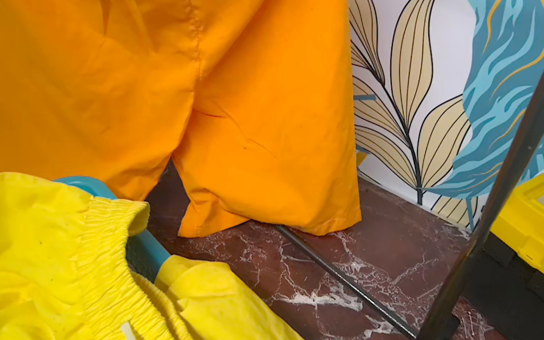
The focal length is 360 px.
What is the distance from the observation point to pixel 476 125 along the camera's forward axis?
56.3cm

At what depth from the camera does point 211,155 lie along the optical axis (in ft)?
1.77

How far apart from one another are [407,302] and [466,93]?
33.8 cm

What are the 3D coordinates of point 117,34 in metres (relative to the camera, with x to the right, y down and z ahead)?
(-0.174, -0.147, 0.490)

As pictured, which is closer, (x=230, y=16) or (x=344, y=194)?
(x=230, y=16)

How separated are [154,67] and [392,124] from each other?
0.41 meters

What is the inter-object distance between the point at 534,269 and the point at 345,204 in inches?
10.37

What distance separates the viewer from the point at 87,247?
337 mm

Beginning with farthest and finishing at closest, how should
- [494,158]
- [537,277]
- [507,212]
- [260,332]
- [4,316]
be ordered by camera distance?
[494,158] → [507,212] → [537,277] → [4,316] → [260,332]

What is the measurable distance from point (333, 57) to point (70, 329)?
36.3 cm

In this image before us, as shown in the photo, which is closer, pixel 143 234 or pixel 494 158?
pixel 143 234

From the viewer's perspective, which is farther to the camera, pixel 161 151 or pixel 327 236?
pixel 327 236

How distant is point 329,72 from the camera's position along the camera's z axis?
448 mm

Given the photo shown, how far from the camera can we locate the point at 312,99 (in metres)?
0.47

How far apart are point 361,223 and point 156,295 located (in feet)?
1.25

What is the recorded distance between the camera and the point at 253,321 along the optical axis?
0.30 metres

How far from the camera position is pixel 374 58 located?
0.64 m

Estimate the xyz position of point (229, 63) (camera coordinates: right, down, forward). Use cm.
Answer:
(-4.7, -12.4, 49.2)

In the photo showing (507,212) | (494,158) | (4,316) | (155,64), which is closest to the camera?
(4,316)

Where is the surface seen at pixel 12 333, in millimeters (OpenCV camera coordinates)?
(-194, 120, 314)

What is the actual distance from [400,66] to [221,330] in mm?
513

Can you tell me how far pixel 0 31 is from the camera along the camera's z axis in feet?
1.62

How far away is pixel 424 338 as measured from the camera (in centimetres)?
27.3
